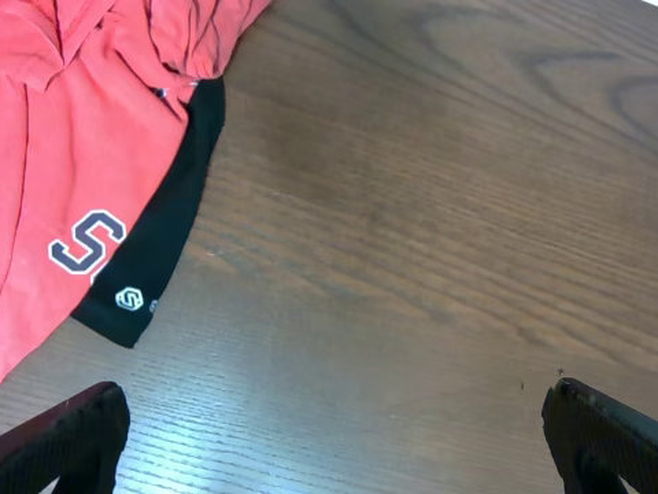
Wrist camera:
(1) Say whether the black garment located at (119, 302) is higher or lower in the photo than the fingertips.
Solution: higher
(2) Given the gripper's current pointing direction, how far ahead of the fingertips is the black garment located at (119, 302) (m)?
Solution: 0.202 meters
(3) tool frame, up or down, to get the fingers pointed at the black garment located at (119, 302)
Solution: down
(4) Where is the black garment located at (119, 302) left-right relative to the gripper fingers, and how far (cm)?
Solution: left 15.9 centimeters
